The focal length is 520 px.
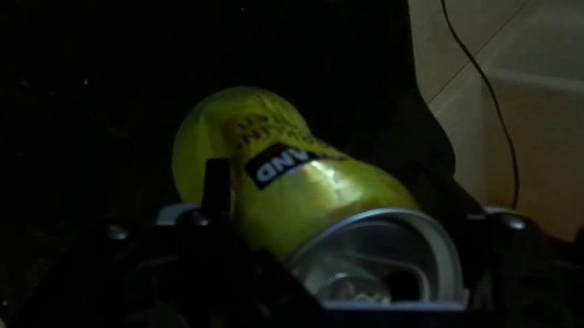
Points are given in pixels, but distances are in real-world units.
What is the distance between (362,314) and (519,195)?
25.59 inches

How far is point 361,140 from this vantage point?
1.547 feet

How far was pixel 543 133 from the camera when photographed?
613mm

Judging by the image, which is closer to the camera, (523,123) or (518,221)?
(518,221)

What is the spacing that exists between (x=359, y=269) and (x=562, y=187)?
57.4 cm

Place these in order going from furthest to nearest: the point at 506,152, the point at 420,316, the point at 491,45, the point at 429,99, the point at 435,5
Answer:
1. the point at 506,152
2. the point at 491,45
3. the point at 429,99
4. the point at 435,5
5. the point at 420,316

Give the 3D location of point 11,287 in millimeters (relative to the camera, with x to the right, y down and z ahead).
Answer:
(-147, 65, 263)

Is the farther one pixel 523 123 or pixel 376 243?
pixel 523 123

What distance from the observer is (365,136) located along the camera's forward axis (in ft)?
1.56

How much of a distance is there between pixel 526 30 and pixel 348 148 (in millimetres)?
350

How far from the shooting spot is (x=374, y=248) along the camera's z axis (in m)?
0.14

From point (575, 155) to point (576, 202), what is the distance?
66mm

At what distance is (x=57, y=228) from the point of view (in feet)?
0.89

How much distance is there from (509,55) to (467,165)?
14.2 cm

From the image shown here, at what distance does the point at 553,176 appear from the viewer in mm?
641

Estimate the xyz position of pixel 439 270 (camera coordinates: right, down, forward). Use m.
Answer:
(0.039, 0.028, 0.148)

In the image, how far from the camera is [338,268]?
0.14m

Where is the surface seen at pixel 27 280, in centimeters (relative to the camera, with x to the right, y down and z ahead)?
(-14.1, 6.3, 26.8)

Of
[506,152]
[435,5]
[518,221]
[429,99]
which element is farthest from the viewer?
[506,152]

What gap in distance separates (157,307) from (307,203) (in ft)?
0.16

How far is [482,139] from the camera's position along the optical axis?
66.1cm

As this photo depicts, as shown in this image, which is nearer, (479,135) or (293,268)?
(293,268)

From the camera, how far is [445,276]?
14.8 centimetres
